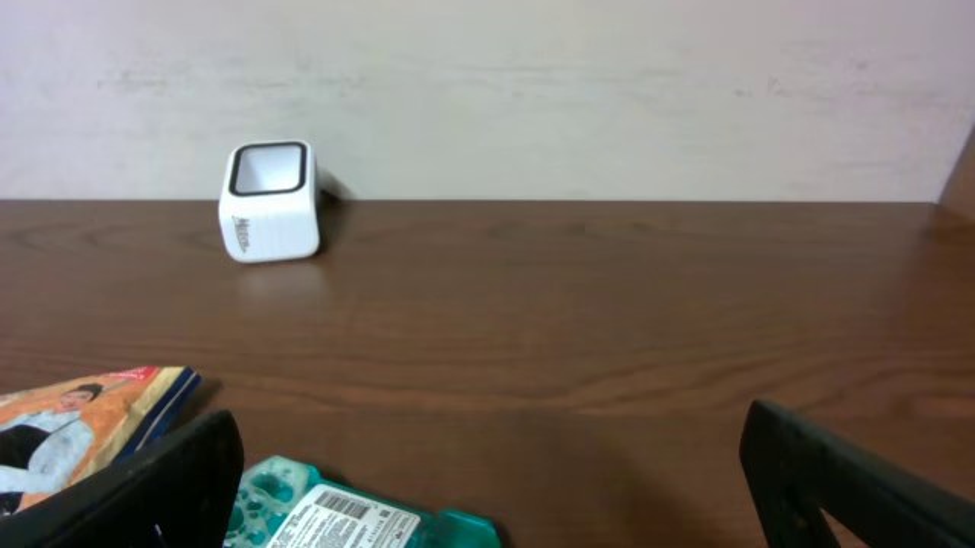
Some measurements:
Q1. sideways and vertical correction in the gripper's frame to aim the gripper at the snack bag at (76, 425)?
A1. 202 millimetres left, 99 millimetres down.

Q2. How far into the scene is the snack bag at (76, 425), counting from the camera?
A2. 243 millimetres.

